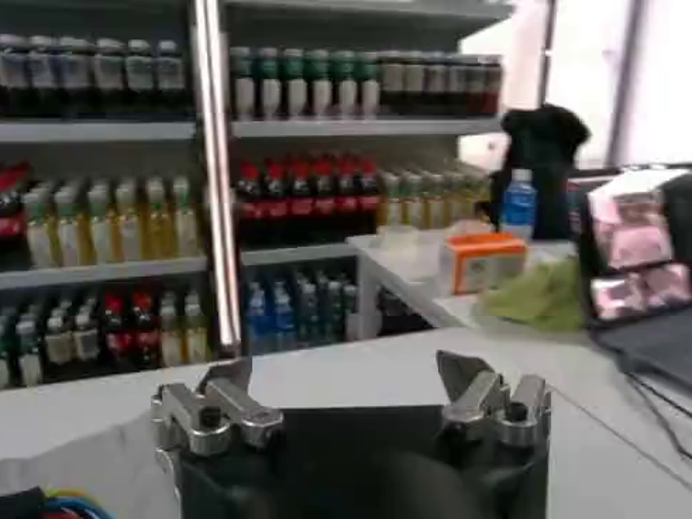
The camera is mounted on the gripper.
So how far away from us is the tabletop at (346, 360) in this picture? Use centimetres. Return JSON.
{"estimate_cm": 61}
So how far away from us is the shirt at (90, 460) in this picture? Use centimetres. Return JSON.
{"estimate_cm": 42}
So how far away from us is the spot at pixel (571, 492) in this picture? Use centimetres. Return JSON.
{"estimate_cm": 40}
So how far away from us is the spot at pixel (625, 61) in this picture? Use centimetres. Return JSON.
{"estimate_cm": 249}
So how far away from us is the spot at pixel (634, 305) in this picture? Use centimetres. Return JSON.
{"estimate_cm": 70}
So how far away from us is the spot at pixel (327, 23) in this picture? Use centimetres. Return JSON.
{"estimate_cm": 147}
